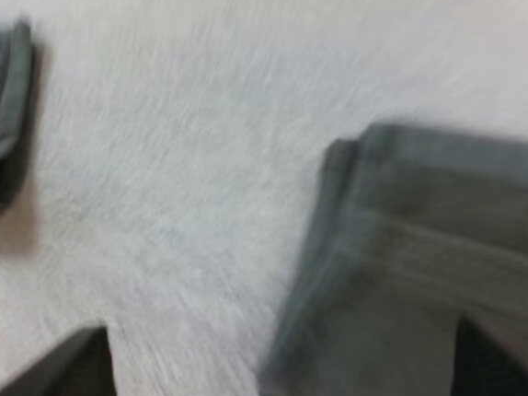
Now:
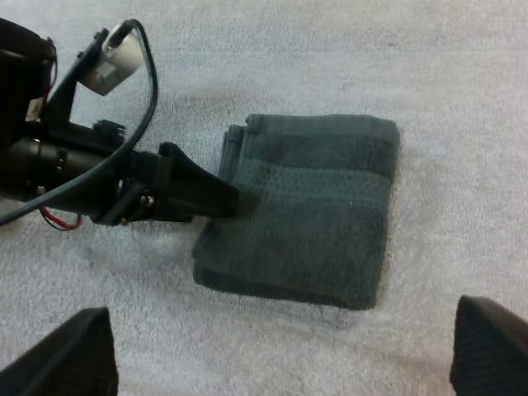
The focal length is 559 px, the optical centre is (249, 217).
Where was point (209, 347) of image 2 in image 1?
out of view
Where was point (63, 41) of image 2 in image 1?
out of view
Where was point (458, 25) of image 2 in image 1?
out of view
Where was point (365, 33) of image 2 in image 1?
out of view
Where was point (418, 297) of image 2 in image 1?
out of view
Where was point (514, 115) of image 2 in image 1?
out of view
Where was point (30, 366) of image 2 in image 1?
on the gripper
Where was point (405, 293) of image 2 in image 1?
out of view
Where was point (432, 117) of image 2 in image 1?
out of view
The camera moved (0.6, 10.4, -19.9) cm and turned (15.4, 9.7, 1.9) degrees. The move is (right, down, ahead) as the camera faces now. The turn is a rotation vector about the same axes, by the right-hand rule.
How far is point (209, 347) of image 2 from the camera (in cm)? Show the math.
Same point in image 1: out of view, so can't triangulate
Depth by eye ≈ 44.3 cm
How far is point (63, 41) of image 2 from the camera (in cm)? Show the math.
Same point in image 1: out of view, so can't triangulate
Depth by eye ≈ 62.3 cm
